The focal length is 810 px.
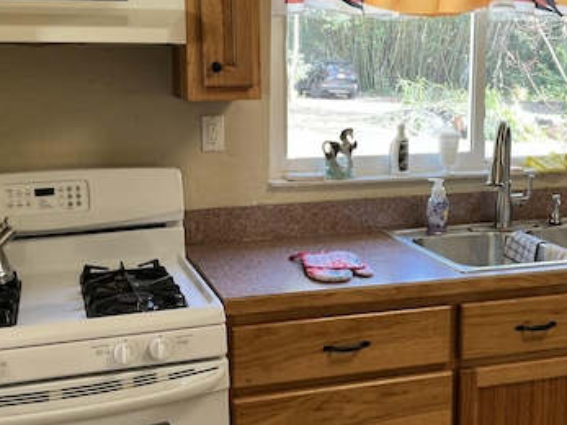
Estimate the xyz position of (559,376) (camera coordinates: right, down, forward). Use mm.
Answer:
(736, 436, 2171)

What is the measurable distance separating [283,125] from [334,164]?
0.66ft

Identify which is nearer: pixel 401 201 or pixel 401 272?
pixel 401 272

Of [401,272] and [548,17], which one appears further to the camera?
[548,17]

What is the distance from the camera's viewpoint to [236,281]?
79.6 inches

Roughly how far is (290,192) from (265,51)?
0.44 metres

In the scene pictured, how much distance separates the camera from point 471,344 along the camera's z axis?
2.08 metres

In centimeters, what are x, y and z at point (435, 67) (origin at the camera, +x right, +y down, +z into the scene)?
(51, -48, 267)

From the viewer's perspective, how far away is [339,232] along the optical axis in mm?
2572

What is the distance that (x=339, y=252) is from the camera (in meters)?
2.25

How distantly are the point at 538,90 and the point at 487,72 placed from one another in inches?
8.6

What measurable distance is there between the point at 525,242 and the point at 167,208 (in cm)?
111

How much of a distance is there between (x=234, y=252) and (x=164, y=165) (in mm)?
340

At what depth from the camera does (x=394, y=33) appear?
2617 millimetres

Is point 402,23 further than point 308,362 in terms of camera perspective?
Yes

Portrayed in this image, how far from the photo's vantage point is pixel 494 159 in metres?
2.54

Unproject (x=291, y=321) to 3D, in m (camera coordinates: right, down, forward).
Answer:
(0.02, 0.26, 1.95)

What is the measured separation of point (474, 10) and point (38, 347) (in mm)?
1663

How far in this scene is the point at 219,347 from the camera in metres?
1.84

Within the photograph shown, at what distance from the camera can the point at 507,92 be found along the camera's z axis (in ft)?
9.07

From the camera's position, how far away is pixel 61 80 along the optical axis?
2306 mm
